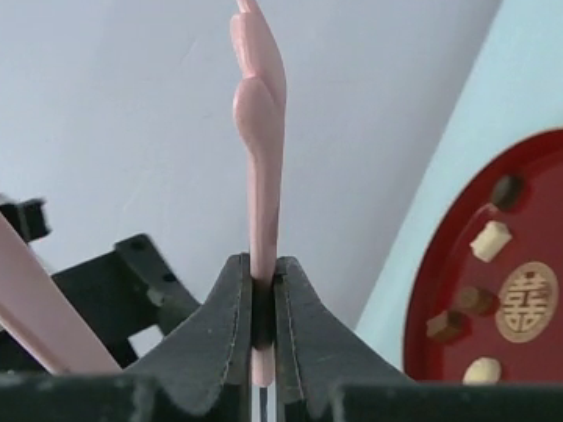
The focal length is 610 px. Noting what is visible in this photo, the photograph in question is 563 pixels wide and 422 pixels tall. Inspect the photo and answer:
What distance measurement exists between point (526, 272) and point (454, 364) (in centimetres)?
11.4

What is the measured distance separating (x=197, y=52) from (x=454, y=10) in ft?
1.11

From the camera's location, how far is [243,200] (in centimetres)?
79.1

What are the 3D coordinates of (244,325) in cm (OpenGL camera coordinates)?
(-0.6, -1.8, -9.8)

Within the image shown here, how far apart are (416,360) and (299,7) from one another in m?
0.44

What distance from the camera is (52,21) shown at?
0.70 m

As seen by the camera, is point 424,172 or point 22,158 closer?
point 22,158

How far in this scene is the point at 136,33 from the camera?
72.6 cm

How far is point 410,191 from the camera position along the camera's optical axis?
2.724ft

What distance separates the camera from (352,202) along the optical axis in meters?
0.82

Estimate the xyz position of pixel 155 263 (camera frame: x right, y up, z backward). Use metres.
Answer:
(-0.071, -0.029, -0.344)

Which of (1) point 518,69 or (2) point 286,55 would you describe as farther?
(2) point 286,55

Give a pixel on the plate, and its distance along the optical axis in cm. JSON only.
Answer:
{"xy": [554, 227], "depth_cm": 51.7}

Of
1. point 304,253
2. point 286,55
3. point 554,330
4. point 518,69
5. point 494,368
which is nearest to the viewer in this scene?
point 554,330

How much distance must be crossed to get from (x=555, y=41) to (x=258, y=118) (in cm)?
61.5

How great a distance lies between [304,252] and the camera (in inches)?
32.32

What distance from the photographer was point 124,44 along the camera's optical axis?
0.73m

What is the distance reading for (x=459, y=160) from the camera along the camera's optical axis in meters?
0.72
